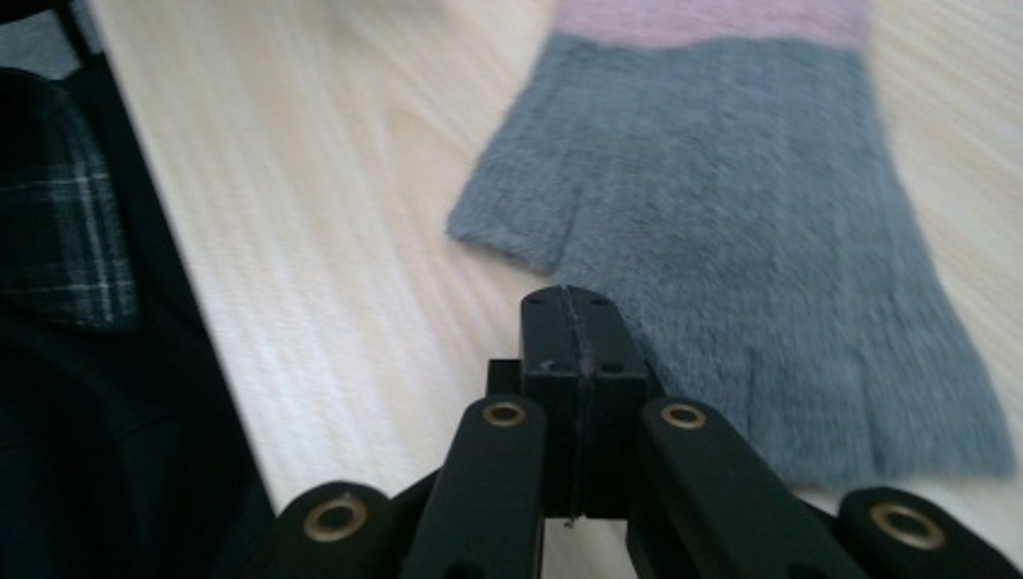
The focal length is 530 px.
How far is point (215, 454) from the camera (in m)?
0.21
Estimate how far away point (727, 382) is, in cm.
11.4
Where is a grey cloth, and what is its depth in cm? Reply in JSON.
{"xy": [684, 182], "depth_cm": 13.4}
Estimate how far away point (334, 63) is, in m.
0.16
